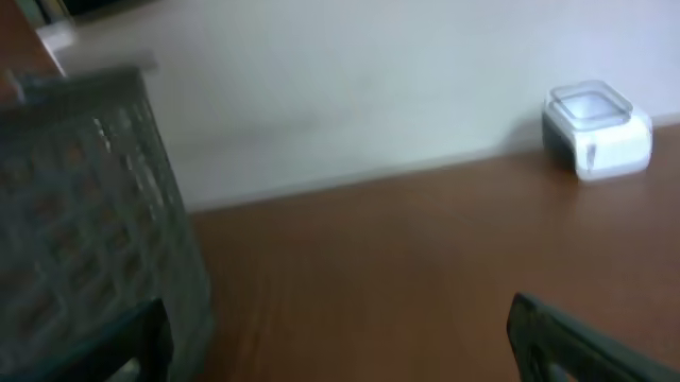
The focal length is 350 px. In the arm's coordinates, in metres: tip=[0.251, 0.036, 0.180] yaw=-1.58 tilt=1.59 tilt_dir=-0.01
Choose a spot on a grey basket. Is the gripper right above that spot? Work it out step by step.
Grey basket: pixel (100, 254)
Spot straight below the gripper: below the image
Gap right in the image ≈ -0.178 m
Gap up in the image ≈ 0.123 m
Image right, in the arm's axes = (cos(yaw), sin(yaw)) = (cos(-1.58), sin(-1.58)) = (-0.009, -1.000)
Image up, in the arm's axes = (-sin(yaw), cos(yaw)) = (1.000, -0.009)
Move = gap right · image right + gap up · image up = -0.178 · (-0.009, -1.000) + 0.123 · (1.000, -0.009) = (0.125, 0.177) m
Target = tip + move = (0.251, 0.036) + (0.125, 0.177) = (0.376, 0.213) m
Distance to move = √(0.125² + 0.177²) = 0.217 m
Lined up (within 0.02 m)? 0.217 ≥ 0.02, so no
